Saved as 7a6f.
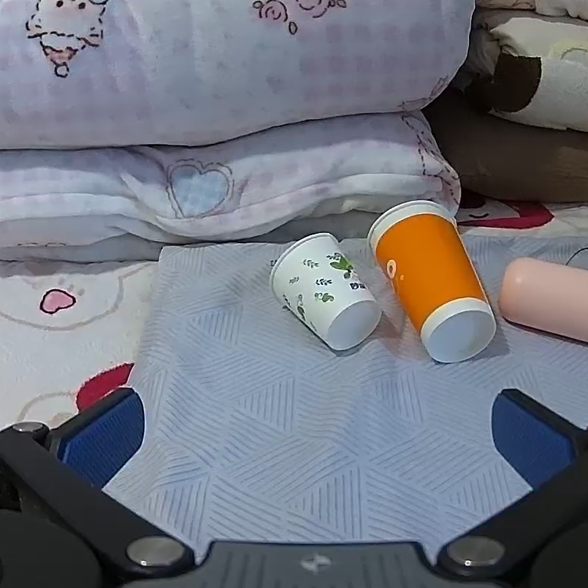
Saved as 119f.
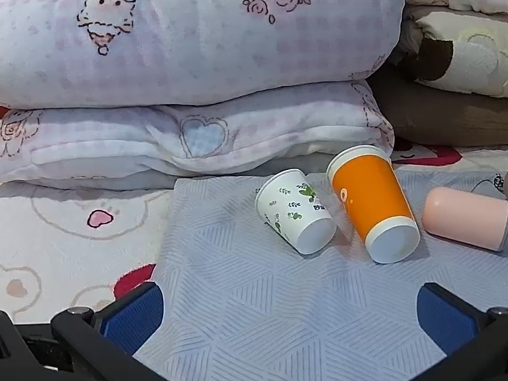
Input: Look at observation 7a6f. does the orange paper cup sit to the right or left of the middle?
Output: right
